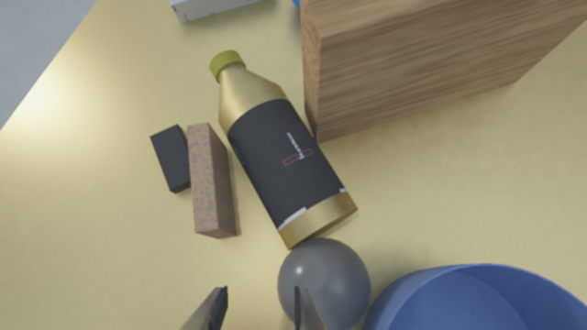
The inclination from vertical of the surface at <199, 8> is 0°.
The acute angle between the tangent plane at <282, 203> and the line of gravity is 55°.
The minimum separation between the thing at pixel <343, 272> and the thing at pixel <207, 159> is 0.048 m.
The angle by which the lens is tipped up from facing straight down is 17°.
